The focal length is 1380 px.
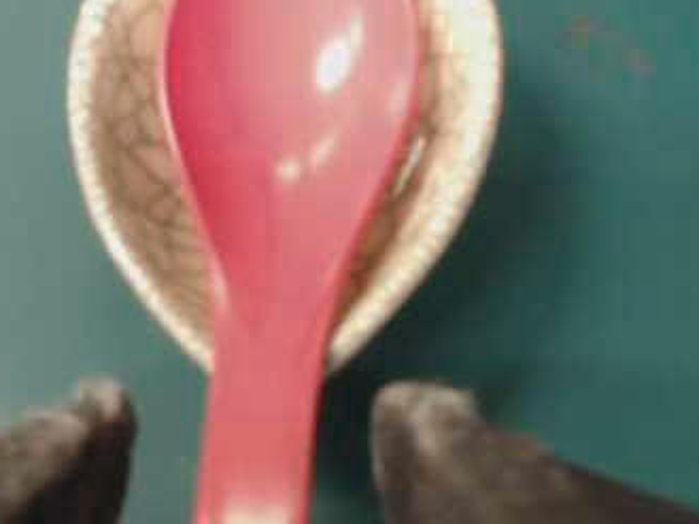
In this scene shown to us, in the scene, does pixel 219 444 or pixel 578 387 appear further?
pixel 578 387

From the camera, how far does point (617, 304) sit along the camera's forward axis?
0.210 m

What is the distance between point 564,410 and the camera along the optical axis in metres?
0.200

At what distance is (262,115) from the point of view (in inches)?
7.72

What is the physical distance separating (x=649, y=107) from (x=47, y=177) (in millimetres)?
98

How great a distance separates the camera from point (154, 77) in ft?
0.664

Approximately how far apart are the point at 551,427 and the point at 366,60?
0.058 meters

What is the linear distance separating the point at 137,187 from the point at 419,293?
4.6 centimetres

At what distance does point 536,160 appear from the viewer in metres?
0.224

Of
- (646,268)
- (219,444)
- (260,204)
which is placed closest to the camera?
(219,444)

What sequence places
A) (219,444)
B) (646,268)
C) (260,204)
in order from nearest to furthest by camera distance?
(219,444), (260,204), (646,268)

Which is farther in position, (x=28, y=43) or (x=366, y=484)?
(x=28, y=43)

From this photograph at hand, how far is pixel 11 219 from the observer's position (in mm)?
215

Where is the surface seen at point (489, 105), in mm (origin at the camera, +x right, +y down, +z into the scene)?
(19, -21, 192)

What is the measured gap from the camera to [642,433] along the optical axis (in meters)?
0.198

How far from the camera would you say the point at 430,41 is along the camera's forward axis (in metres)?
0.204

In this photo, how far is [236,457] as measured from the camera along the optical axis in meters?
0.166

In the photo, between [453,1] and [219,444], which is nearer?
[219,444]

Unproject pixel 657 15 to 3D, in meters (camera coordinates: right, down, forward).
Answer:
(0.052, -0.042, 0.243)

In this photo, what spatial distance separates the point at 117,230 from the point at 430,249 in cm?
4.1

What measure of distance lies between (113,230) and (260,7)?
0.138 ft

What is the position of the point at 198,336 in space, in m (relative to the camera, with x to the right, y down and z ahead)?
(-0.020, 0.010, 0.182)

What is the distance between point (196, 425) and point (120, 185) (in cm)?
3.6
